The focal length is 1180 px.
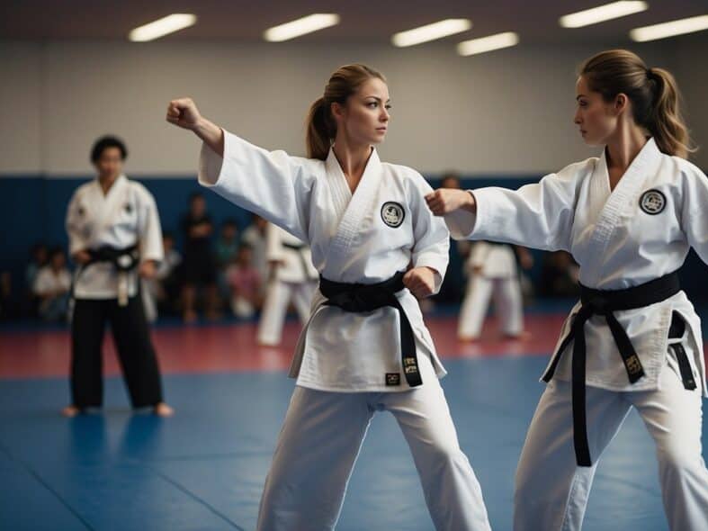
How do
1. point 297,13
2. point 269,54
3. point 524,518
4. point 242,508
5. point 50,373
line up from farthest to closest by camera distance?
point 269,54
point 297,13
point 50,373
point 242,508
point 524,518

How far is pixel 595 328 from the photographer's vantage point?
127 inches

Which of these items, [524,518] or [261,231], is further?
[261,231]

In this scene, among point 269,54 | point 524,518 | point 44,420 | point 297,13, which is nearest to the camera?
point 524,518

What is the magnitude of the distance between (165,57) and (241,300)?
3533mm

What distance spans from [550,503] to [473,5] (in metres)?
10.3

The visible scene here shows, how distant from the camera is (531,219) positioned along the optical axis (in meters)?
3.28

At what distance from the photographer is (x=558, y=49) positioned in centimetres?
1698

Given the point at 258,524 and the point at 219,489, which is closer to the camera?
the point at 258,524

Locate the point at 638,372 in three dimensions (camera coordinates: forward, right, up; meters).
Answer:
(3.10, 0.75, -0.28)

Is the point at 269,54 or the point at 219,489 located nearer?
the point at 219,489

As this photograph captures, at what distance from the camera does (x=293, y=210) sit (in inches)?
136

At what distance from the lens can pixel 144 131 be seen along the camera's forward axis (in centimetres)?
1555

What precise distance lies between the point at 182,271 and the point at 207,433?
862cm

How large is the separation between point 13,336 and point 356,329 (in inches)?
379

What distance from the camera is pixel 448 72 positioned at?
16734 millimetres

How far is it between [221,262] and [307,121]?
11.4 meters

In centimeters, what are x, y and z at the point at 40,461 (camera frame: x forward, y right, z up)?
(557, -147, -92)

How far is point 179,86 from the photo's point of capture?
51.4 feet

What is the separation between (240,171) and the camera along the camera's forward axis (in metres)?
3.33

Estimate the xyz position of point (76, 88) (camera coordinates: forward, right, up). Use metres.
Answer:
(15.35, -3.58, 2.28)

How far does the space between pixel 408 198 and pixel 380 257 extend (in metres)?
0.20

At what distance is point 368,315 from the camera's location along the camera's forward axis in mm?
3444
